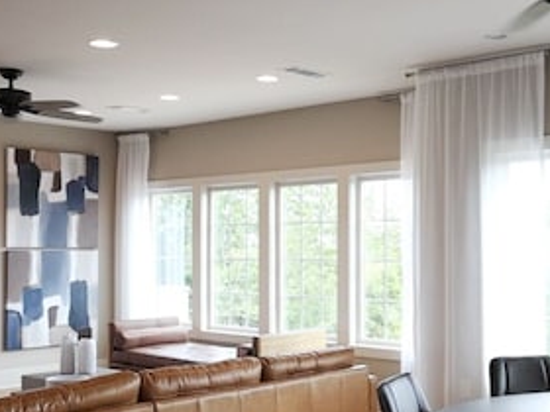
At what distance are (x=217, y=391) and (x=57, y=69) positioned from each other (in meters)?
3.01

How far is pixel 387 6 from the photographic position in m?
4.66

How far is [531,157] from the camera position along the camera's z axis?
5566 millimetres

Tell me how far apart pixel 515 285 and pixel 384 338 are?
190 cm

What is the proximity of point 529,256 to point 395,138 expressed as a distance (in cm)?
193

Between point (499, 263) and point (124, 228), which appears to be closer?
point (499, 263)

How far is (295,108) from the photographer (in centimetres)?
801

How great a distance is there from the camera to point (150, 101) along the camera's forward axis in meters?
7.81

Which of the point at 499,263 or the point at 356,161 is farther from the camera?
the point at 356,161

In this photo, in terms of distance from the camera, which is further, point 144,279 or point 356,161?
point 144,279

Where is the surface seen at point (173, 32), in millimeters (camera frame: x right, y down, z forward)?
(-602, -1054, 5357)

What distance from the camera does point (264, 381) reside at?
5.03 meters

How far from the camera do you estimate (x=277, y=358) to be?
5.16 meters

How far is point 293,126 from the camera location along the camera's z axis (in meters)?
8.04

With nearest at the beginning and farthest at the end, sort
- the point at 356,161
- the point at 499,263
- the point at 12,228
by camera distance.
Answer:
the point at 499,263, the point at 356,161, the point at 12,228

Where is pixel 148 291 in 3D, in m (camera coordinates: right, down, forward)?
(-1.35, 0.93, 9.48)

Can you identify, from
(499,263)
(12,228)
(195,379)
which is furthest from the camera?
(12,228)

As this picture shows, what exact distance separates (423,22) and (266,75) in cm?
184

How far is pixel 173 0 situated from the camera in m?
4.68

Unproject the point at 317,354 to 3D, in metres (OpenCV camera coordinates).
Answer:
(0.27, 0.94, 5.39)

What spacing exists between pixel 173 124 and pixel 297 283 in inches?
90.6

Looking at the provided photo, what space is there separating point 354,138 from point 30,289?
12.7 ft

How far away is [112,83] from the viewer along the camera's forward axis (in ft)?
23.1
